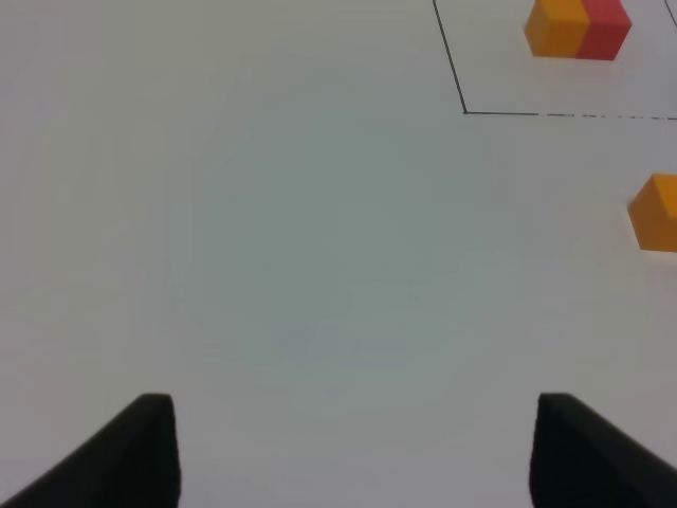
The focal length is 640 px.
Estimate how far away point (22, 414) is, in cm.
33.8
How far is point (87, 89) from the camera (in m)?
0.49
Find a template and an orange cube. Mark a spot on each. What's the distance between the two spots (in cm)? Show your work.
Template: at (508, 85), depth ≈ 55.8 cm
Orange cube: at (655, 212), depth ≈ 45.6 cm
Difference in the image plane ≈ 14.0 cm
Depth difference = 55.8 - 45.6 = 10.2 cm
Total distance = √(difference in the image plane² + depth difference²) = √(14.0² + 10.2²) = 17.3 cm
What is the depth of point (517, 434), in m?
0.36
